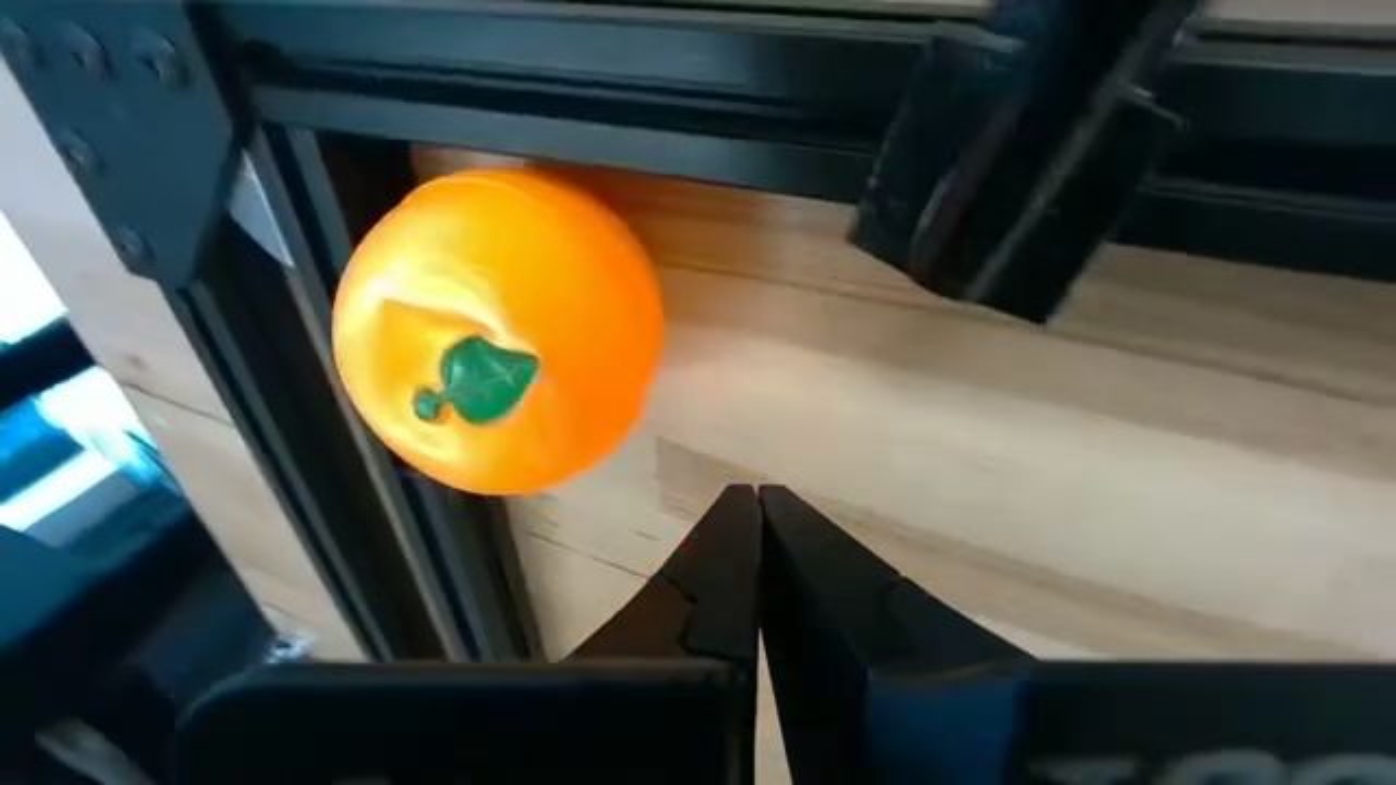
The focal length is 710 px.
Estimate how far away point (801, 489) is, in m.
0.148
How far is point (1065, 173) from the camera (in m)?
0.065
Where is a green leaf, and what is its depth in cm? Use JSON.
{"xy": [487, 371], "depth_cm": 9.6}
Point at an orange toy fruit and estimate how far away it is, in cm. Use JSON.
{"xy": [496, 302], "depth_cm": 9.2}
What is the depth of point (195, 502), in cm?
29.2
